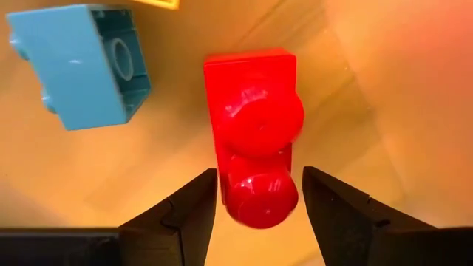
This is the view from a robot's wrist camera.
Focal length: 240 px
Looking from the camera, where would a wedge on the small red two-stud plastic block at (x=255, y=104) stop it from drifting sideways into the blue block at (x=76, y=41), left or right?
Left
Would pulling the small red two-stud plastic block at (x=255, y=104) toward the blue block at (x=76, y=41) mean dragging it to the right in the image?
No
